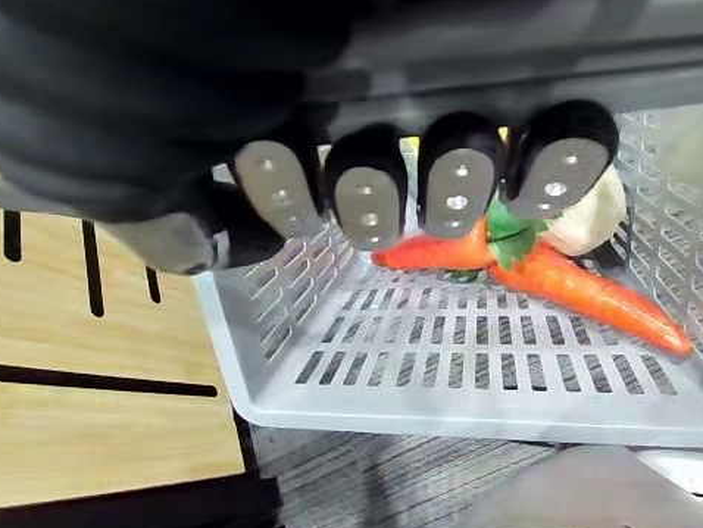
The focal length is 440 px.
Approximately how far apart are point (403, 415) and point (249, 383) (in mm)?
98

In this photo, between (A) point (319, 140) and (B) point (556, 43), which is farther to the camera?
(A) point (319, 140)

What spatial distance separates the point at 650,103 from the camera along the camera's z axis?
0.240 ft

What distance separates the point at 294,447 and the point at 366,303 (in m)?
0.526

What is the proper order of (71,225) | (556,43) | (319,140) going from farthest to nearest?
(71,225) > (319,140) > (556,43)

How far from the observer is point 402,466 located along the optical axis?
718mm

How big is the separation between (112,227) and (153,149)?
0.029m

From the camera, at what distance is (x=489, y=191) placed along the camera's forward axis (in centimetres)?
8.6

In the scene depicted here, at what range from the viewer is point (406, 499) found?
710mm

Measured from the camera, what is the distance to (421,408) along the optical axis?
0.877 ft

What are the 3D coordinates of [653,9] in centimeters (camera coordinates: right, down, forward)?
(3.8, -3.2, 5.4)

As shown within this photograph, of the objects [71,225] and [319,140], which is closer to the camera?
[319,140]

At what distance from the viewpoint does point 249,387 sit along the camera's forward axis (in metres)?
0.282

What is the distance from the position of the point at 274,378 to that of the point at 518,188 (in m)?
0.249

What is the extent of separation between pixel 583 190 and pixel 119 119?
0.263 ft

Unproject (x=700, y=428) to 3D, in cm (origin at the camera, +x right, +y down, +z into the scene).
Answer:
(18.1, 8.5, 22.4)

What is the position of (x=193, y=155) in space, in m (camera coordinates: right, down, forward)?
(-0.024, -0.016, 0.068)

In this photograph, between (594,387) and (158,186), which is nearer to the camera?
(158,186)

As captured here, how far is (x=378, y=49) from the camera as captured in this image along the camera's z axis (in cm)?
6.3

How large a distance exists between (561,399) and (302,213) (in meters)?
0.228

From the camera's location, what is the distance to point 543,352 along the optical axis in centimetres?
29.2

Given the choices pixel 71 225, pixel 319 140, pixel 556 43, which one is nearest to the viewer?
pixel 556 43

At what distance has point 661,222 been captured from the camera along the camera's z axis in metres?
0.270
